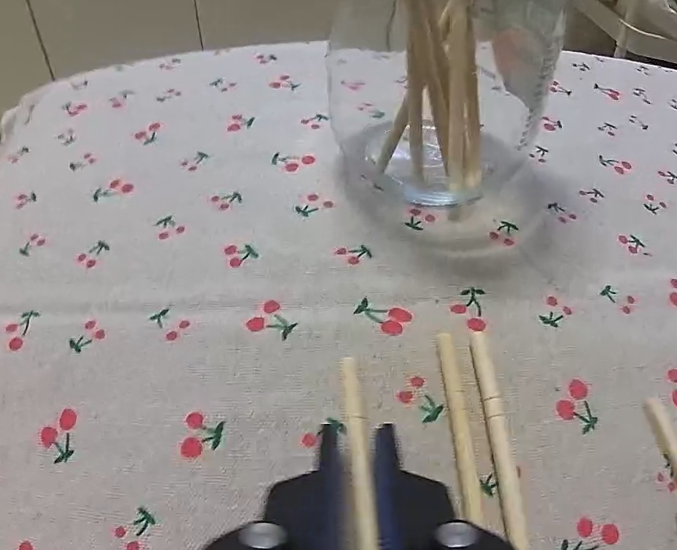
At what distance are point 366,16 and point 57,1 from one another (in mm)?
1023

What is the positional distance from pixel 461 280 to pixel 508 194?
56mm

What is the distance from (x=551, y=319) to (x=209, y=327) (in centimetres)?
11.8

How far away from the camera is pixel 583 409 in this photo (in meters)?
0.137

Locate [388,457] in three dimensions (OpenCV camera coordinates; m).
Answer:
(0.012, 0.042, 0.106)

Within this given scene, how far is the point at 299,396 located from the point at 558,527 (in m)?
0.087

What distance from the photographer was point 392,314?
16.1cm

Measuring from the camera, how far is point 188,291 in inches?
6.54

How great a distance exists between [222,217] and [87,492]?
0.115m

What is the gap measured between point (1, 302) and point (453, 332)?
0.574ft

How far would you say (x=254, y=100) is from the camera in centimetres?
24.5

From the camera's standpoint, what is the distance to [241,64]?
0.892 feet

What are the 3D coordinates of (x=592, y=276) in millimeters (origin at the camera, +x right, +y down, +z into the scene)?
(99, -1, 172)

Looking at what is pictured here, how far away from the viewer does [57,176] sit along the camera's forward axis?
210 millimetres

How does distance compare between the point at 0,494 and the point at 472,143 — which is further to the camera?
the point at 472,143

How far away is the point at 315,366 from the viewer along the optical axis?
148 mm

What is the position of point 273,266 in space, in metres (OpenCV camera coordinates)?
(-0.023, -0.003, 0.173)

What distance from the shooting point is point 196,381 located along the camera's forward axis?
0.473 feet

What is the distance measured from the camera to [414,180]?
18.8 cm

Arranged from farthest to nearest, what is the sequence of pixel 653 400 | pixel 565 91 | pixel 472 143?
pixel 565 91 → pixel 472 143 → pixel 653 400

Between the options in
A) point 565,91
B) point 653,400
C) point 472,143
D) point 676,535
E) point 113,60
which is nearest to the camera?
point 676,535

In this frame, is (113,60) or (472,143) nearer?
(472,143)
